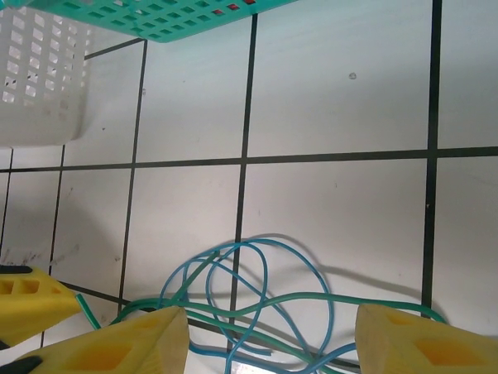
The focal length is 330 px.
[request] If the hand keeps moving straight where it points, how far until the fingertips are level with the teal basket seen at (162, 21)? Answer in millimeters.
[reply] 153
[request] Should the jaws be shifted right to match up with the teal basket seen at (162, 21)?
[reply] No.
